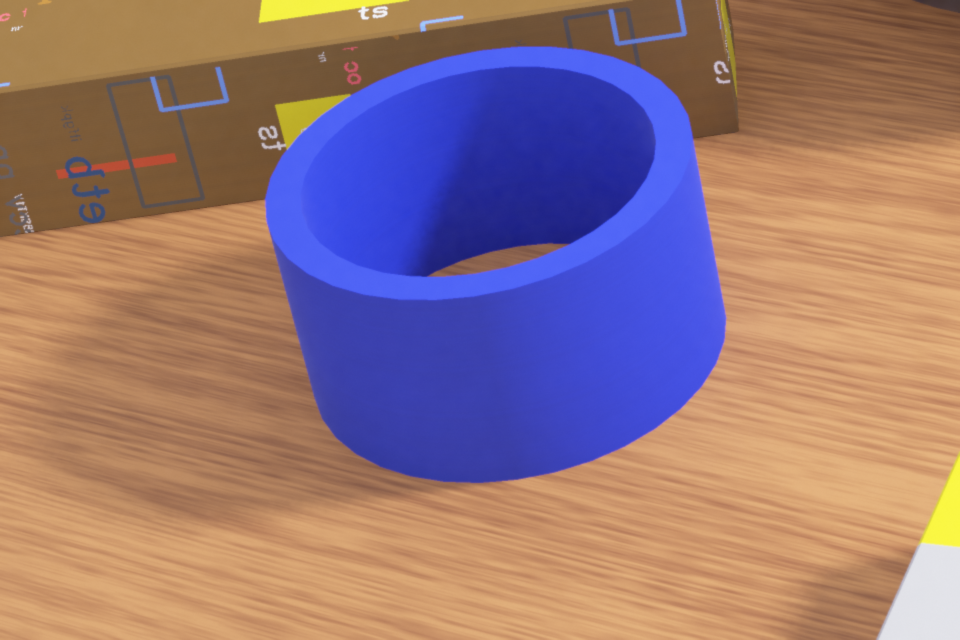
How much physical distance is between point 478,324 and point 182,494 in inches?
3.28

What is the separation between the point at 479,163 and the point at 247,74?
63mm

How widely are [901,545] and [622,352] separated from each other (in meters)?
0.072

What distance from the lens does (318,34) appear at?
0.866 m

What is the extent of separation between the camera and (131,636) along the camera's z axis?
771 mm

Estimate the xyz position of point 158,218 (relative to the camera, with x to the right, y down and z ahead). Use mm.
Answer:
(-76, -24, 892)

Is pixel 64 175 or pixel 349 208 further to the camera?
pixel 64 175

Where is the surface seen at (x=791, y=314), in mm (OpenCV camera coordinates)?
(67, -1, 816)

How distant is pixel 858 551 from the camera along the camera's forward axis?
29.53 inches

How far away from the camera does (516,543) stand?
77.2 cm

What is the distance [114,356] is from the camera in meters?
0.851

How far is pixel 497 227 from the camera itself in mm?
852

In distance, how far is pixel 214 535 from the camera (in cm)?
79.2

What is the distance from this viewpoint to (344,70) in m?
0.867

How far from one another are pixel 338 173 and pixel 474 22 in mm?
59

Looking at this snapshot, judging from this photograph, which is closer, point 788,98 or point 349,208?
point 349,208

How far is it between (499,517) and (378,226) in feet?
0.290

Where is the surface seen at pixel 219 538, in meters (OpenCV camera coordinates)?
(-0.054, 0.046, 0.791)

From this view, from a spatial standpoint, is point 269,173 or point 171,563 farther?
point 269,173

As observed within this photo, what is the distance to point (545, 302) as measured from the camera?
0.764 metres
